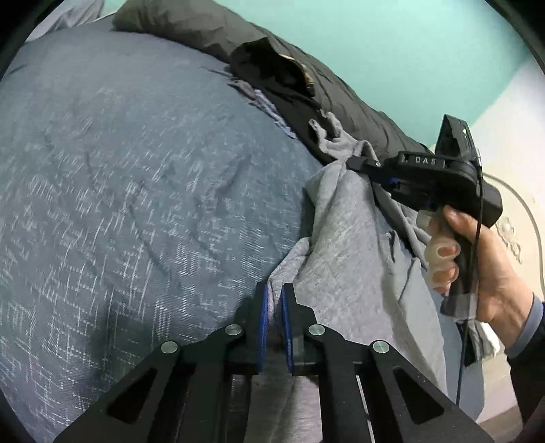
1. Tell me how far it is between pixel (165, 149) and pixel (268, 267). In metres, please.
0.148 metres
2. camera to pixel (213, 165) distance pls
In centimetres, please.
20.2 centimetres
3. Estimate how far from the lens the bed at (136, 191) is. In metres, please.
0.132 metres
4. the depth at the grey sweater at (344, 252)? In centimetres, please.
17.6 centimetres
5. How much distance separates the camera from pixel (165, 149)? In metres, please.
0.173 metres
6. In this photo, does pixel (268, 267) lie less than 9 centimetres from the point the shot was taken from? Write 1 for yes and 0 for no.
0
